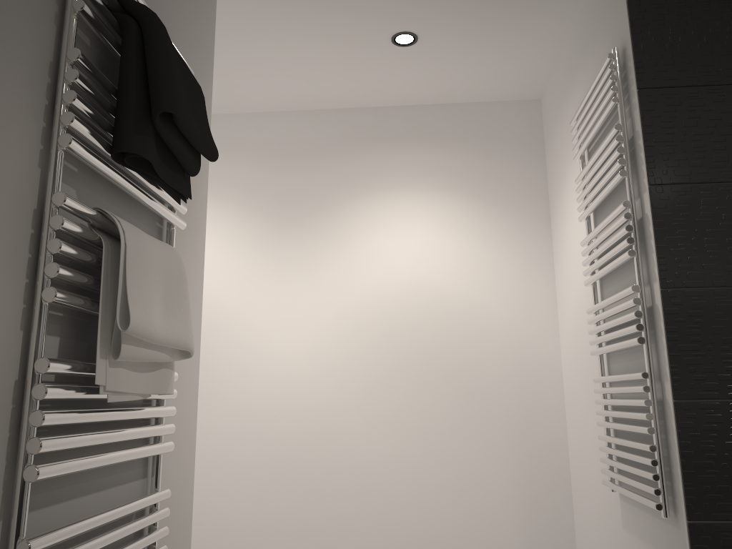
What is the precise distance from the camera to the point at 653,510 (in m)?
1.72

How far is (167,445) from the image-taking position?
49.0 inches

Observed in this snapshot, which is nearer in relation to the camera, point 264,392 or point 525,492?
point 525,492

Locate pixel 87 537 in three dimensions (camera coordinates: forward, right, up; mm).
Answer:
(1023, -449, -458)

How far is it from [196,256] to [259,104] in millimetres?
1658

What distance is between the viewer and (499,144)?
3.00m

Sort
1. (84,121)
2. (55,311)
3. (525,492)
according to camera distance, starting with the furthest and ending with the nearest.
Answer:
(525,492) > (84,121) > (55,311)

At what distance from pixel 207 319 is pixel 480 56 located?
1677mm

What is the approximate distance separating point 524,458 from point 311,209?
4.79 ft

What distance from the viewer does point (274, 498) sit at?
8.96ft

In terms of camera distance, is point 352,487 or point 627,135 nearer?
point 627,135

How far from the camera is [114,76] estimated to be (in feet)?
3.81

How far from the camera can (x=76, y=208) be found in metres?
0.93

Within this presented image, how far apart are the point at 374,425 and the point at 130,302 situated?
1950mm

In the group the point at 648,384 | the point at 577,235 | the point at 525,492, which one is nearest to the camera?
the point at 648,384

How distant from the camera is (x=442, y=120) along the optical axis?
3053 millimetres

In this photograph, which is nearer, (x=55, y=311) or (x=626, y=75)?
(x=55, y=311)

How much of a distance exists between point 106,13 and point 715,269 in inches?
59.5

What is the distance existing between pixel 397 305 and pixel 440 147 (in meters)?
0.79

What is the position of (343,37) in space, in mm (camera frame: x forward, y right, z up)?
(2500, -89, 853)

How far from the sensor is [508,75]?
9.22ft

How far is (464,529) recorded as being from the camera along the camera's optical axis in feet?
8.67

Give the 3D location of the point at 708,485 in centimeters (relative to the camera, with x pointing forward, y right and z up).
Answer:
(152, 82, -55)
